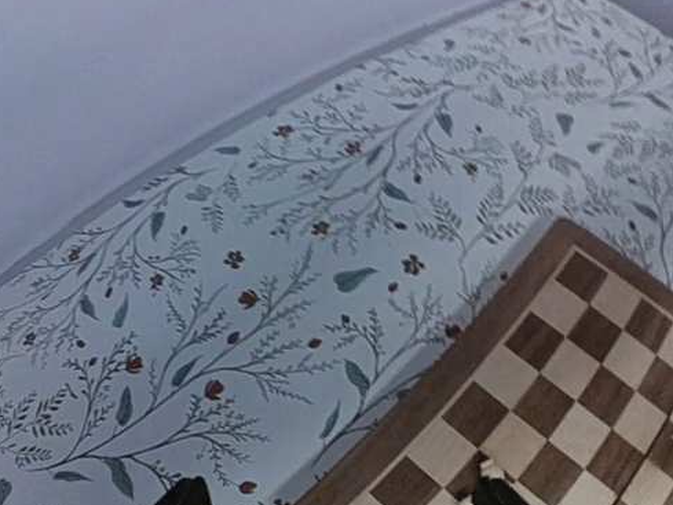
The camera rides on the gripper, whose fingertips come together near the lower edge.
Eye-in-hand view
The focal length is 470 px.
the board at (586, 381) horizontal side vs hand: right
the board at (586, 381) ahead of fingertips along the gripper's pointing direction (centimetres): 14.1
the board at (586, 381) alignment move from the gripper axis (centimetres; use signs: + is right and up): (15.3, -9.0)
